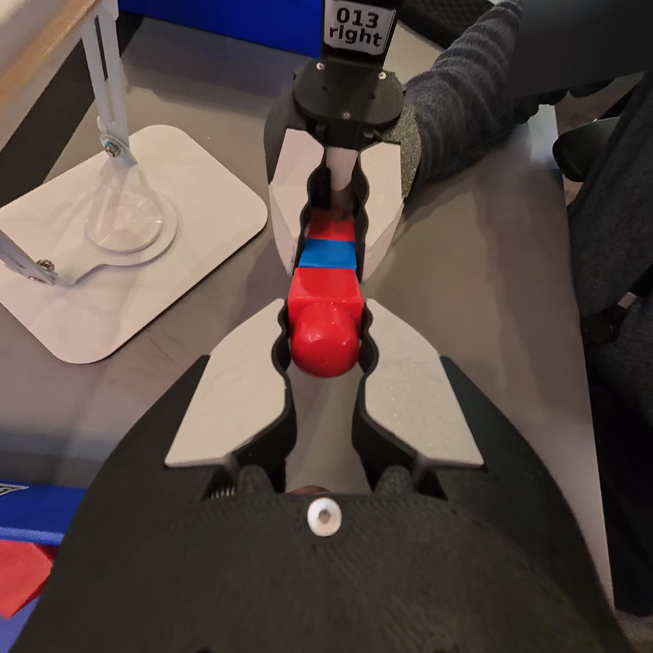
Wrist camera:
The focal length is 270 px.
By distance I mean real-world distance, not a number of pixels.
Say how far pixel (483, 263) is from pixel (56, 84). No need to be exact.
About 50 cm
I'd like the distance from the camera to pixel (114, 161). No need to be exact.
About 27 cm
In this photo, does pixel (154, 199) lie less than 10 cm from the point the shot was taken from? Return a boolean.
False
